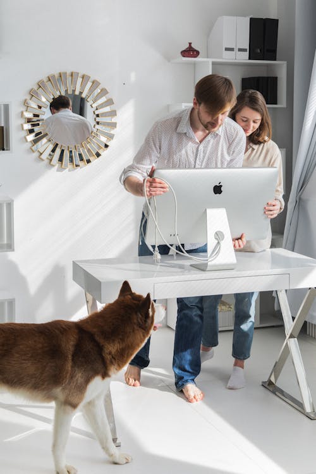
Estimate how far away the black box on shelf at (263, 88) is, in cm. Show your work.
Edges: (241, 90), (277, 90)
Physical span: about 23.2 cm
Span in the image = 277 - 241 = 36 px
Focal length: about 620 px
Depth = focal length * physical span / span in the image = 620 * 23.2 / 36 = 399.6 cm
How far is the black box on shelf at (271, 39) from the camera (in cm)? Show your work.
Edges: (271, 18), (270, 60)
Physical span: about 26.8 cm
Span in the image = sqrt((271 - 270)^2 + (60 - 18)^2) = 42 px
Depth = focal length * physical span / span in the image = 620 * 26.8 / 42 = 395.6 cm
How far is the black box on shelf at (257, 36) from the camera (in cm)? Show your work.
Edges: (256, 17), (256, 60)
Physical span: about 26.8 cm
Span in the image = 60 - 17 = 43 px
Depth = focal length * physical span / span in the image = 620 * 26.8 / 43 = 386.4 cm
